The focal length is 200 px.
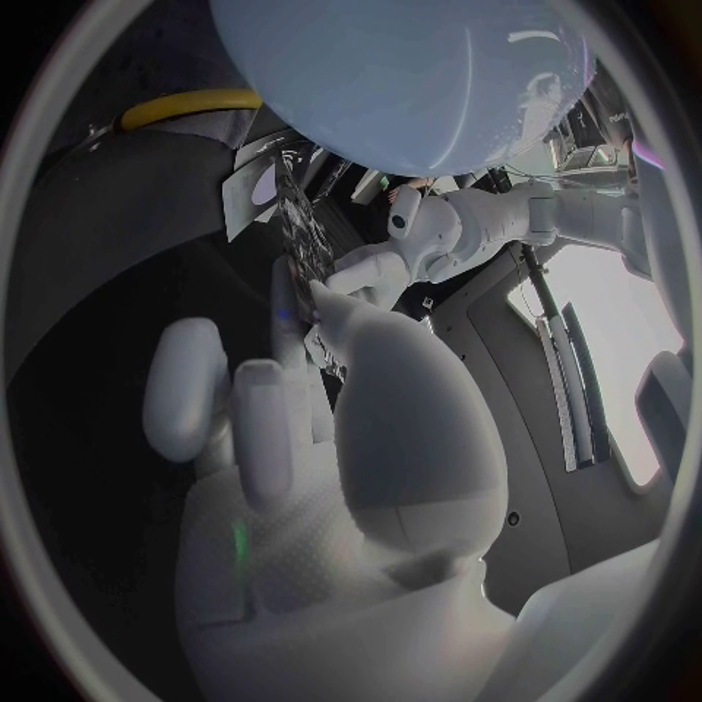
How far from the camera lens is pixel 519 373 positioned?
4.085ft

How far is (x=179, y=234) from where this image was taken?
181mm

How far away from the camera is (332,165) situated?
0.409 m

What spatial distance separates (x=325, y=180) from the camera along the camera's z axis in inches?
17.19

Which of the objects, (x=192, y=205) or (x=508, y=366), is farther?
(x=508, y=366)

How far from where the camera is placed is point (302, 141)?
24.4 centimetres

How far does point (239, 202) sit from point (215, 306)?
0.386 meters

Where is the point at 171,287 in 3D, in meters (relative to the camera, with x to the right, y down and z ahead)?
(-0.504, -0.147, 0.431)

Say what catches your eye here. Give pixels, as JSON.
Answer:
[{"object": "packet", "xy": [293, 249]}]

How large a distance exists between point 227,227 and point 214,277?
1.275 ft

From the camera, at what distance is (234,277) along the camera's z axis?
0.631m

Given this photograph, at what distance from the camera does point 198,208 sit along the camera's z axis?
18.3 cm

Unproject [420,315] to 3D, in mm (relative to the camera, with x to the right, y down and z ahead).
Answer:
(1054, -399, 2647)

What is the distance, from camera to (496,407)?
1.290m

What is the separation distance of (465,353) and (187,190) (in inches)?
86.75

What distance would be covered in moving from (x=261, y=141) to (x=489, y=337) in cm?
215.6
